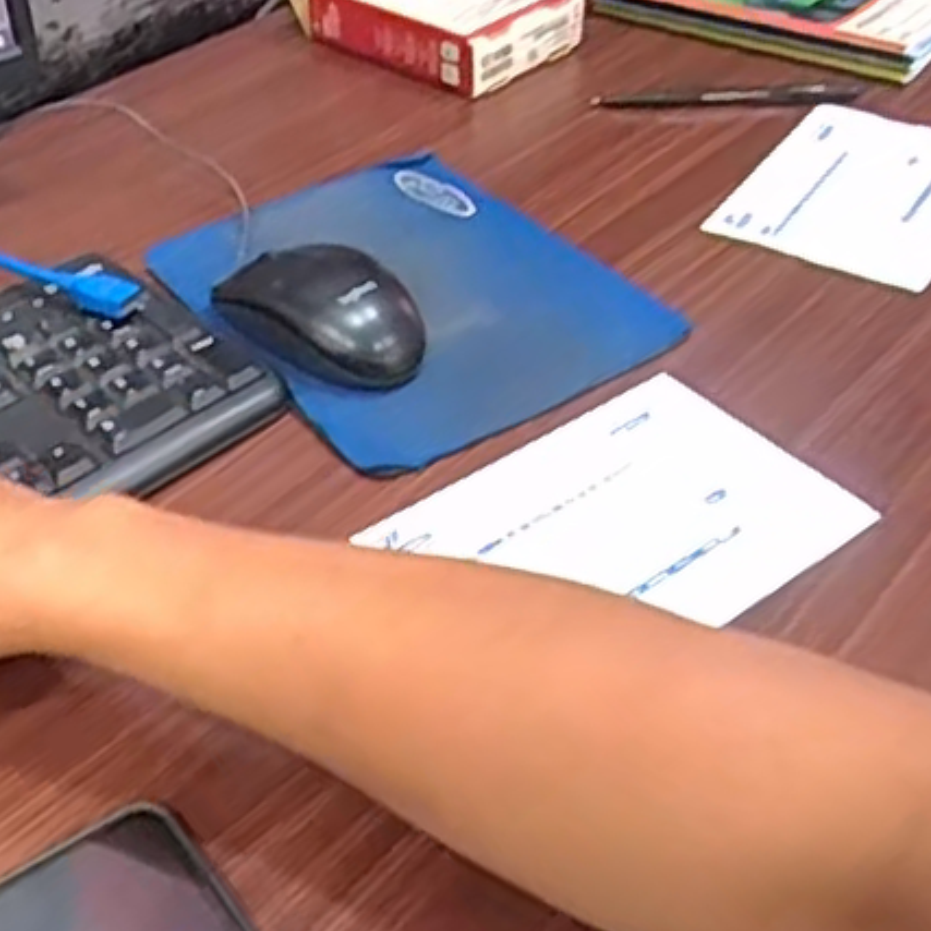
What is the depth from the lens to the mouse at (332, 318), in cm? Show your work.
Edges: (226, 279), (417, 374)
Real span across the view ≈ 9.3 cm
Apparent span = sqrt((417 - 226)^2 + (374 - 279)^2) = 213 px
Focal length ≈ 1290 px
Depth = focal length * real span / apparent span = 1290 * 9.3 / 213 = 56.3 cm
